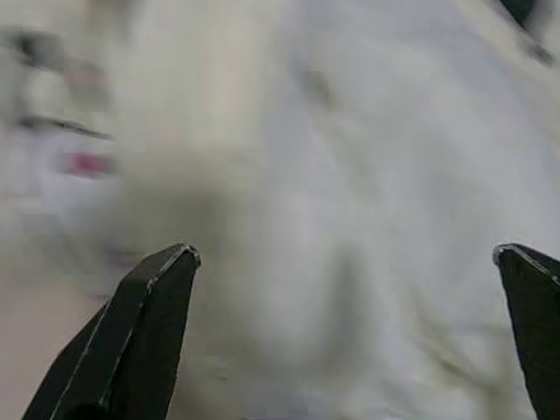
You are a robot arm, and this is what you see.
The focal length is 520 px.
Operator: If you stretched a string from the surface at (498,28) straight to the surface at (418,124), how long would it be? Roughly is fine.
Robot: They're about 17 centimetres apart.
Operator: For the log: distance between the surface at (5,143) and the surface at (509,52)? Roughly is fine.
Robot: Close to 30 centimetres.
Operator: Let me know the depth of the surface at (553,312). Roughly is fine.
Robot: Estimated at 9 centimetres.
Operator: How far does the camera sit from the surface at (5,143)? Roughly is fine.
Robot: Approximately 21 centimetres.
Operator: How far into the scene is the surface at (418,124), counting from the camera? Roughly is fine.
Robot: Depth: 22 centimetres.
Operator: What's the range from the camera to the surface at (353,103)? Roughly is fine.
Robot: Depth: 23 centimetres.
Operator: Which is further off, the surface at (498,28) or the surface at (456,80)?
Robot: The more distant is the surface at (498,28).
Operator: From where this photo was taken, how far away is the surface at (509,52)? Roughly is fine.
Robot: Depth: 33 centimetres.
